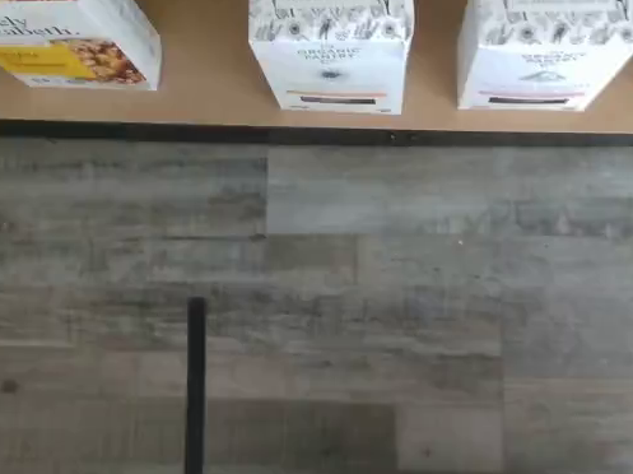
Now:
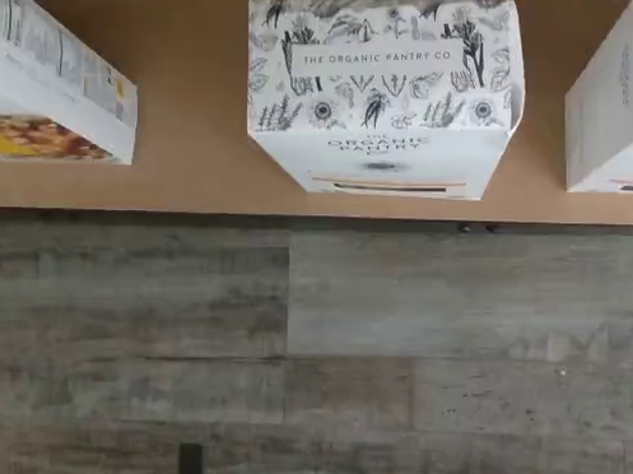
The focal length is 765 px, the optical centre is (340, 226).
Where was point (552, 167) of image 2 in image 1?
[448, 92]
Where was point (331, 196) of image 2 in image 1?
[299, 113]
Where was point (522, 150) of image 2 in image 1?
[428, 78]
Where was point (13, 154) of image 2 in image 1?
[76, 78]
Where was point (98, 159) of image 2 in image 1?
[136, 83]
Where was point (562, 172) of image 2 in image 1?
[455, 96]
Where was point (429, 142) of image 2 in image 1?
[359, 51]
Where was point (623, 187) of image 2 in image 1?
[490, 100]
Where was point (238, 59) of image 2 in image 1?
[235, 14]
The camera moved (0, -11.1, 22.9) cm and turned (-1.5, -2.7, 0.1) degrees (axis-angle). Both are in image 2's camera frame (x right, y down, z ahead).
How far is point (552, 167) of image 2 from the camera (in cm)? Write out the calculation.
Match in image 1: (448, 92)
Lens distortion: small
Corrected for the turn = (448, 92) rotated by (1.5, 2.7, -0.1) degrees = (485, 70)
Parallax in y = 70 - 167 = -97 px
Pixels from centre = 70 - 226 = -156 px
Depth = (focal length · move down - pixels from centre · move ahead) / parallax = (765 · (-11.1) - (-156) · 22.9) / (-97) = (-8491.5 - (-3572.4)) / (-97) = -4919.1 / (-97) = 50.7 cm
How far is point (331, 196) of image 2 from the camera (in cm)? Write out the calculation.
Match in image 1: (299, 113)
Lens distortion: small
Corrected for the turn = (299, 113) rotated by (1.5, 2.7, -0.1) degrees = (335, 93)
Parallax in y = 93 - 196 = -103 px
Pixels from centre = 93 - 226 = -133 px
Depth = (focal length · move down - pixels from centre · move ahead) / parallax = (765 · (-11.1) - (-133) · 22.9) / (-103) = (-8491.5 - (-3045.7)) / (-103) = -5445.8 / (-103) = 52.9 cm
